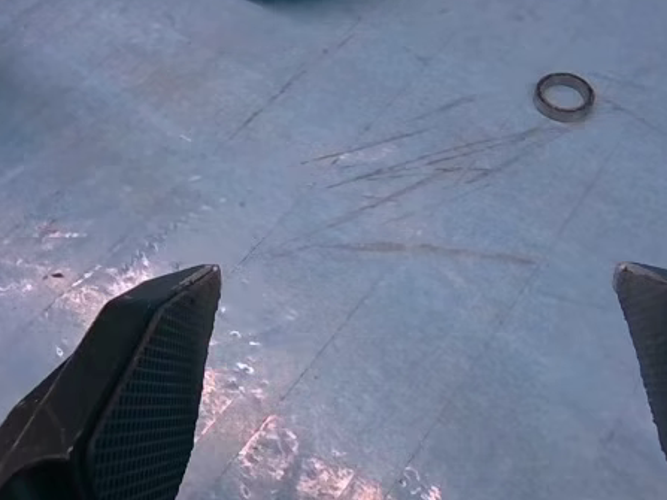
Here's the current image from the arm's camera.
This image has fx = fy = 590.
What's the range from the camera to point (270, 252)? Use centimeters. 18.6 cm.
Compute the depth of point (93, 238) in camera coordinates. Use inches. 7.7 in.
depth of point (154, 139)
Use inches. 8.4 in.
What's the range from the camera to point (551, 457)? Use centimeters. 15.5 cm.
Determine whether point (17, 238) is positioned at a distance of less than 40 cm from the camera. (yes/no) Yes.
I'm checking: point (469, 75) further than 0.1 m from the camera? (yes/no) Yes.
